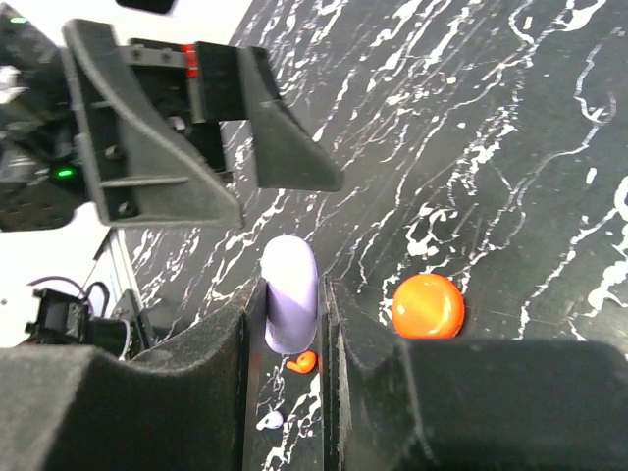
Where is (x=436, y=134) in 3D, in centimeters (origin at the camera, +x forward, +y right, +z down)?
(31.6, 10.0, -8.6)

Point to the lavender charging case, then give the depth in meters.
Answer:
(289, 280), 0.143 meters

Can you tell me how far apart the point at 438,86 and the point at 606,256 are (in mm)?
192

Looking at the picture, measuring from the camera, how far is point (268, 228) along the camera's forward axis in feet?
1.413

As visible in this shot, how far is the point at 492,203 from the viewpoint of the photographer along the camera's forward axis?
26.6cm

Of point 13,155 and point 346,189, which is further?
point 346,189

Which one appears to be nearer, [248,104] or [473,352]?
[473,352]

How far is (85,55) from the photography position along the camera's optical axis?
17.4cm

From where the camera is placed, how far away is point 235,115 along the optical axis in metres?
0.273

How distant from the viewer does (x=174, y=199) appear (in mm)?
191

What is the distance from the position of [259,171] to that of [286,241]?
0.143 m

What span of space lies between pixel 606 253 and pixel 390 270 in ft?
0.458

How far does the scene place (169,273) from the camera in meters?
0.561

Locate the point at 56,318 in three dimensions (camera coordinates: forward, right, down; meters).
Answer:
(0.477, -0.323, 0.099)

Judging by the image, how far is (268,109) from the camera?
0.866 feet

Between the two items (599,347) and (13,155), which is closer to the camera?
(599,347)

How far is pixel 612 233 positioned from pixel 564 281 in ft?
0.119

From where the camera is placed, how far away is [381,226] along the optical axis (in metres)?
0.325
